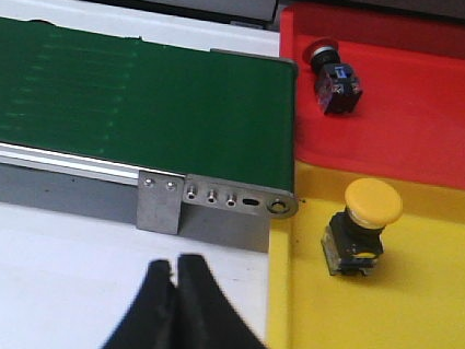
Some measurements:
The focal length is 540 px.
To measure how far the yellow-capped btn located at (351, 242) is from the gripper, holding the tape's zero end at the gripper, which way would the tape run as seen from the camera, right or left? right
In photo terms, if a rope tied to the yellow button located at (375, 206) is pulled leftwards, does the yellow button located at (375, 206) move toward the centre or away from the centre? toward the centre
